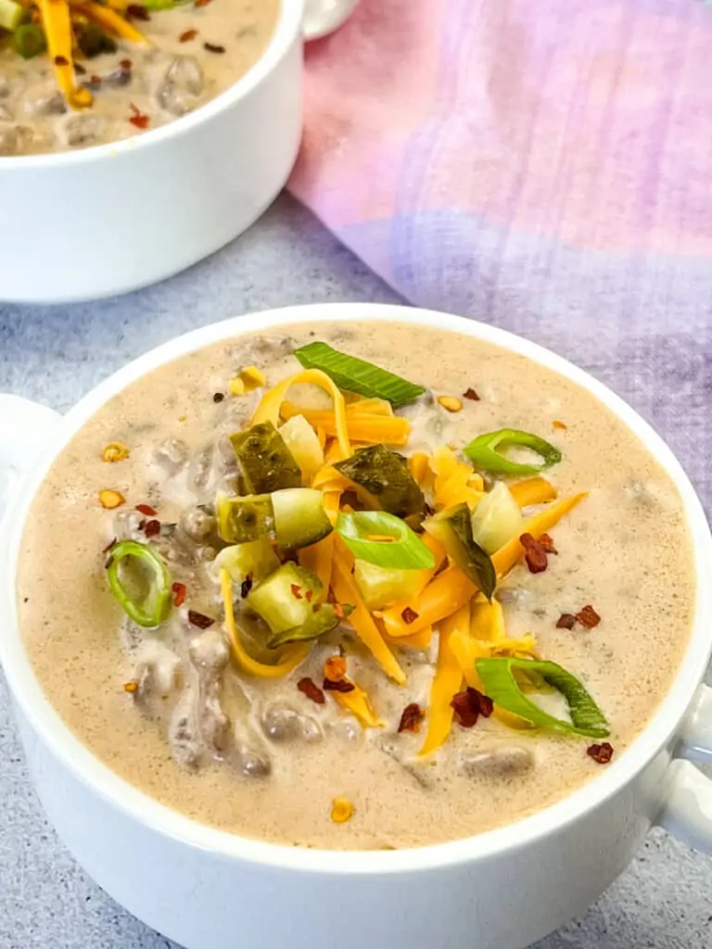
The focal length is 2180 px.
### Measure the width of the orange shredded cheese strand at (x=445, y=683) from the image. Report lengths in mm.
~4 mm.

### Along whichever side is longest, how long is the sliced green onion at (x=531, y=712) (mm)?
~24 mm.

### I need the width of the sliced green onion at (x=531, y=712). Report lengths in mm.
~10 mm.

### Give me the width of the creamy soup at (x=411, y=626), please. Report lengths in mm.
~114 mm.

